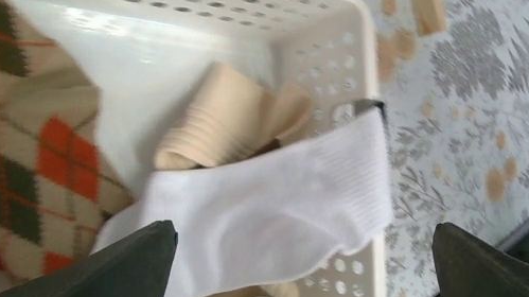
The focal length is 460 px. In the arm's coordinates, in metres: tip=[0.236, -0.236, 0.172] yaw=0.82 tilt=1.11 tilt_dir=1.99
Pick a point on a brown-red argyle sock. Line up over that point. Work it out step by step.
Brown-red argyle sock: pixel (18, 137)
Where the gripper would land: (141, 223)
Offset right in the image ≈ -0.069 m
Offset up in the image ≈ 0.043 m
Image right, in the arm's axes = (cos(yaw), sin(yaw)) = (cos(0.82), sin(0.82)) = (0.682, 0.731)
Image up, in the arm's axes = (-sin(yaw), cos(yaw)) = (-0.731, 0.682)
Move = offset right · image right + offset up · image up = -0.069 · (0.682, 0.731) + 0.043 · (-0.731, 0.682) = (-0.078, -0.021) m
Goal = tip + move = (0.236, -0.236) + (-0.078, -0.021) = (0.158, -0.257) m
Length of the move = √((-0.078)² + (-0.021)²) = 0.081 m
Already lined up (within 0.02 m)? 0.081 ≥ 0.02, so no
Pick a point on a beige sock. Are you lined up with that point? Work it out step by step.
Beige sock: pixel (221, 114)
Where the gripper would land: (141, 223)
Offset right in the image ≈ 0.039 m
Offset up in the image ≈ 0.069 m
Image right, in the arm's axes = (cos(yaw), sin(yaw)) = (cos(0.82), sin(0.82)) = (0.682, 0.731)
Image up, in the arm's axes = (-sin(yaw), cos(yaw)) = (-0.731, 0.682)
Move = offset right · image right + offset up · image up = 0.039 · (0.682, 0.731) + 0.069 · (-0.731, 0.682) = (-0.024, 0.076) m
Goal = tip + move = (0.236, -0.236) + (-0.024, 0.076) = (0.212, -0.160) m
Length of the move = √((-0.024)² + 0.076²) = 0.080 m
Lined up (within 0.02 m)? 0.080 ≥ 0.02, so no
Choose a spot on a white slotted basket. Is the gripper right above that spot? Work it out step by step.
White slotted basket: pixel (366, 73)
Where the gripper would land: (141, 223)
Offset right in the image ≈ 0.107 m
Offset up in the image ≈ 0.094 m
Image right, in the arm's axes = (cos(yaw), sin(yaw)) = (cos(0.82), sin(0.82)) = (0.682, 0.731)
Image up, in the arm's axes = (-sin(yaw), cos(yaw)) = (-0.731, 0.682)
Move = offset right · image right + offset up · image up = 0.107 · (0.682, 0.731) + 0.094 · (-0.731, 0.682) = (0.004, 0.142) m
Goal = tip + move = (0.236, -0.236) + (0.004, 0.142) = (0.240, -0.094) m
Length of the move = √(0.004² + 0.142²) = 0.142 m
Lined up (within 0.02 m)? 0.142 ≥ 0.02, so no
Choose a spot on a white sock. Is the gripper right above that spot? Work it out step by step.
White sock: pixel (272, 209)
Where the gripper would land: (141, 223)
Offset right in the image ≈ 0.061 m
Offset up in the image ≈ 0.009 m
Image right, in the arm's axes = (cos(yaw), sin(yaw)) = (cos(0.82), sin(0.82)) = (0.682, 0.731)
Image up, in the arm's axes = (-sin(yaw), cos(yaw)) = (-0.731, 0.682)
Move = offset right · image right + offset up · image up = 0.061 · (0.682, 0.731) + 0.009 · (-0.731, 0.682) = (0.035, 0.051) m
Goal = tip + move = (0.236, -0.236) + (0.035, 0.051) = (0.271, -0.185) m
Length of the move = √(0.035² + 0.051²) = 0.062 m
Lined up (within 0.02 m)? 0.062 ≥ 0.02, so no
